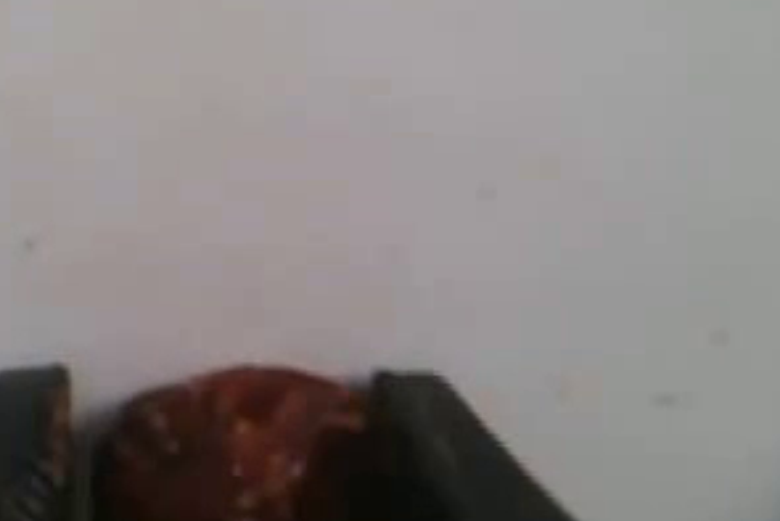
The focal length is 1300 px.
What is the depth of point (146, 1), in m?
0.114
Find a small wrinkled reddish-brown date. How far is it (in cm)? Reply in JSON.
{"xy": [228, 517], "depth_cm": 10.5}
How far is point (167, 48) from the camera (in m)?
0.115
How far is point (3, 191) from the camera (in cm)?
11.8
